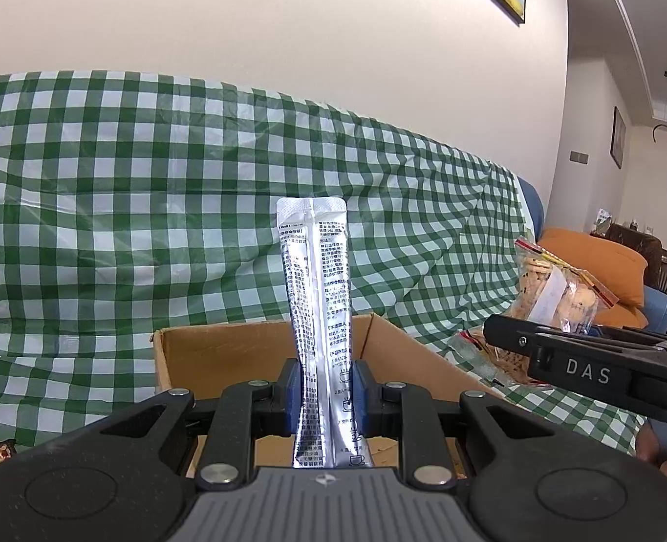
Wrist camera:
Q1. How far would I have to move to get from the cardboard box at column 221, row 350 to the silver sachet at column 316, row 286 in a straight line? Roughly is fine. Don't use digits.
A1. twenty-eight centimetres

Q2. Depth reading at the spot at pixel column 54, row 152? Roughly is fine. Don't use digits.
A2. forty-two centimetres

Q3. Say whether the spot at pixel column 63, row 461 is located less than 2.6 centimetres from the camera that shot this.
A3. no

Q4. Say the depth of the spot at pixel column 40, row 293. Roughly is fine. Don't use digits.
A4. forty-one centimetres

